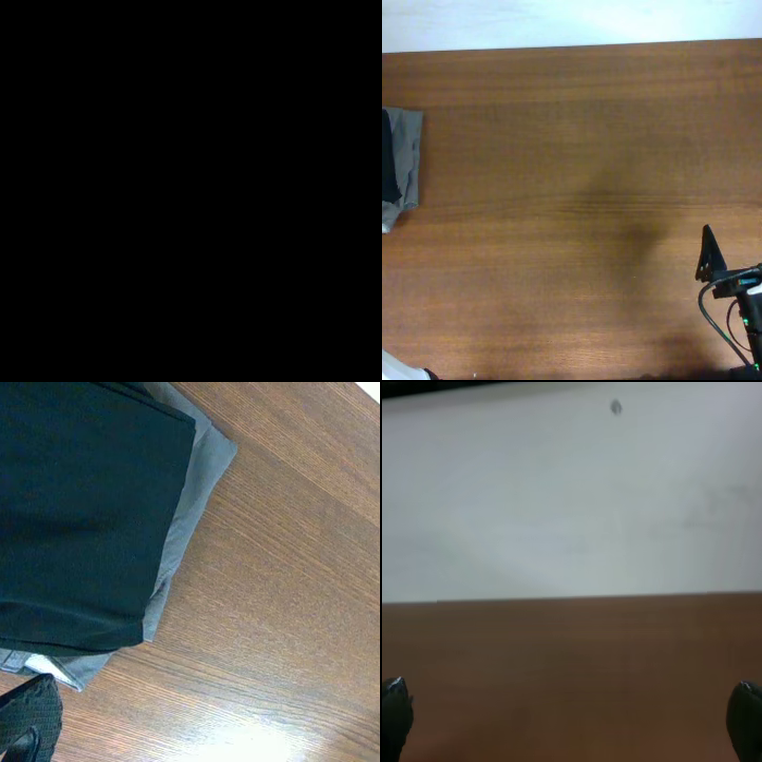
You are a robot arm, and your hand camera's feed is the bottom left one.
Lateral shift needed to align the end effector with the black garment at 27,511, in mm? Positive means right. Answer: -129
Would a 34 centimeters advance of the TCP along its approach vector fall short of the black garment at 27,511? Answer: no
